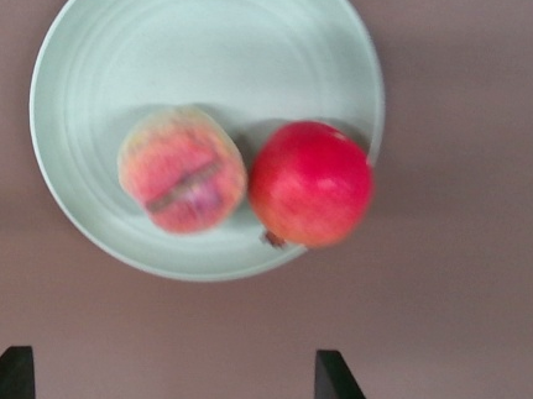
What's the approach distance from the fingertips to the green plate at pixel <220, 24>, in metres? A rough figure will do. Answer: approximately 0.16 m
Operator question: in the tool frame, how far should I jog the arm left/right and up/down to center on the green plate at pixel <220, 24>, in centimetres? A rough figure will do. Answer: right: 2 cm, up: 15 cm
